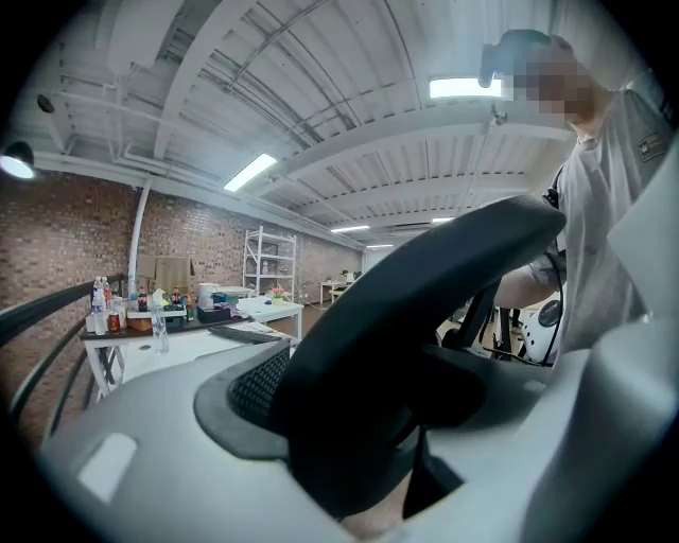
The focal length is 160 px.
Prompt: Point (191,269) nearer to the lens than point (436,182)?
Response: Yep

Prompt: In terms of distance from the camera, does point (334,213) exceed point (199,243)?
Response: Yep

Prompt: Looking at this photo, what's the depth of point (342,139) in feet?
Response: 5.7 feet

